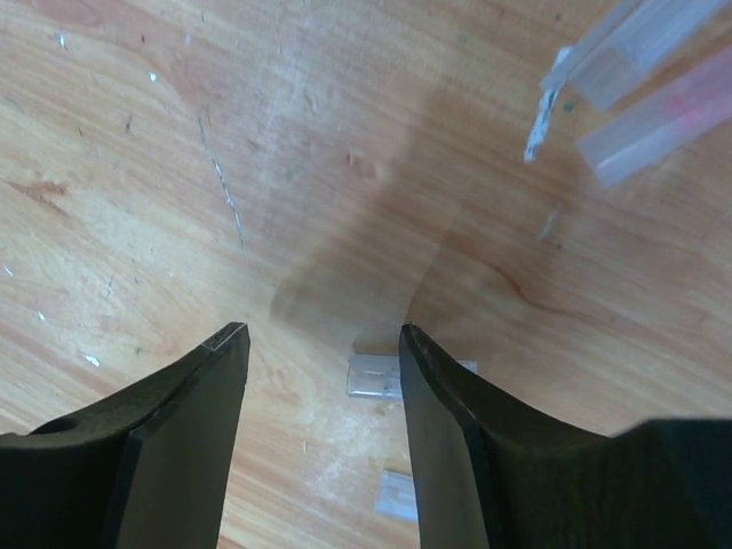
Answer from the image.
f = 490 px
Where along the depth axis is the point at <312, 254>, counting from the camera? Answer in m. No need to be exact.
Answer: 0.15
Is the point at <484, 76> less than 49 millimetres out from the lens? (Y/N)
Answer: N
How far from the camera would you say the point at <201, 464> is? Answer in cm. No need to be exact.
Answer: 10
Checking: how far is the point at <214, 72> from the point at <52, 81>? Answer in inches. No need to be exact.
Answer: 2
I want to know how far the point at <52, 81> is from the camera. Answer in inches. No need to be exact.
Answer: 6
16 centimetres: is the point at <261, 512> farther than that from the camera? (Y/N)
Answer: Y
